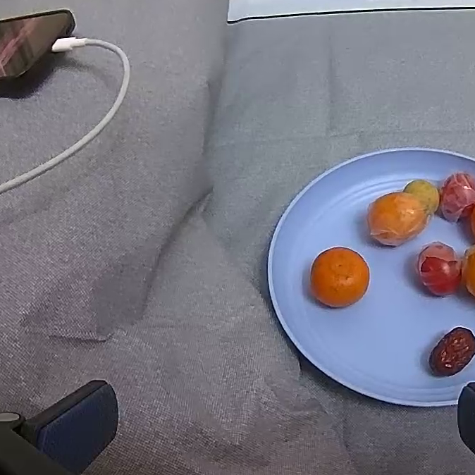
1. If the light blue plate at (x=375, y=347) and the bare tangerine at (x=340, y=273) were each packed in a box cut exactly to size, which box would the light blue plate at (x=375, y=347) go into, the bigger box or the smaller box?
The bigger box
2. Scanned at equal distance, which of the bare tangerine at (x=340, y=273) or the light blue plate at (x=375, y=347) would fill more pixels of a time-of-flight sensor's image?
The light blue plate
